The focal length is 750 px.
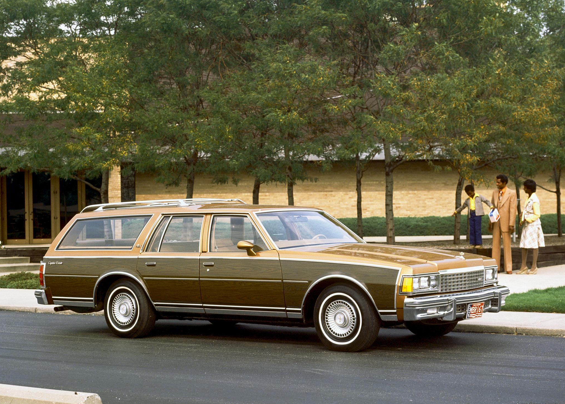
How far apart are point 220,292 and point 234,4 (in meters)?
11.7

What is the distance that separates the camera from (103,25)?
70.6 ft

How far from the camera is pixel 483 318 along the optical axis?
1057 centimetres

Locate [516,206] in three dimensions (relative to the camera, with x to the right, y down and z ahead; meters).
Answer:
(4.82, 0.09, 15.49)

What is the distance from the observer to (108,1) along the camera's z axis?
2124 cm

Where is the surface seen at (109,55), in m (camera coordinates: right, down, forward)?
(-4.57, -3.88, 19.87)

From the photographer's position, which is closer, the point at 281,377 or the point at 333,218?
the point at 281,377

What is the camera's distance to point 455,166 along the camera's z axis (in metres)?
20.7

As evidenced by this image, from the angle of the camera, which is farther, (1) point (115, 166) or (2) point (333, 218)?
(1) point (115, 166)

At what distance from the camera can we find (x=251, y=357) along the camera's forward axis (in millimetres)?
8478

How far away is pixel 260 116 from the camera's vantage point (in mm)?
19670

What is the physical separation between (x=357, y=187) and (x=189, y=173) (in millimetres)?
5679

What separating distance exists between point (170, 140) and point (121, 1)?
4.00 meters

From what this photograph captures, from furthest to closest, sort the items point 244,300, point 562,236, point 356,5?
point 562,236, point 356,5, point 244,300

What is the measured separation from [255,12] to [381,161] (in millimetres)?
14534

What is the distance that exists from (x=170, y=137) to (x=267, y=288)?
12312mm

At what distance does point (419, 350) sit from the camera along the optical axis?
8.66 m

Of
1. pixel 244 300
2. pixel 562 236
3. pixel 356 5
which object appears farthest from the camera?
pixel 562 236

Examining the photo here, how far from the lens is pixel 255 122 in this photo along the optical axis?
19.4 metres

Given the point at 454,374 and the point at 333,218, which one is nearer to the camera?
the point at 454,374

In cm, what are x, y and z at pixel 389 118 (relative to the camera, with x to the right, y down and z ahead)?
(272, -214, 1915)

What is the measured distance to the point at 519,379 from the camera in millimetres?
7025

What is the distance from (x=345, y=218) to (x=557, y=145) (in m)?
11.5
